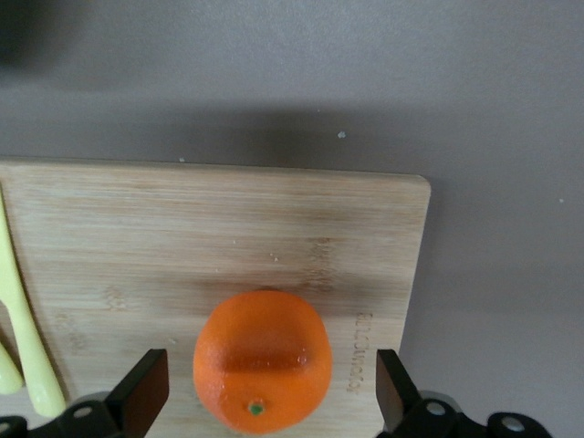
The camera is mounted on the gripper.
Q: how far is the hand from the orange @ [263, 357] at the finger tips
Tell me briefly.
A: Straight-line range from the fingertips to the orange @ [263, 357]: 0.6 centimeters.
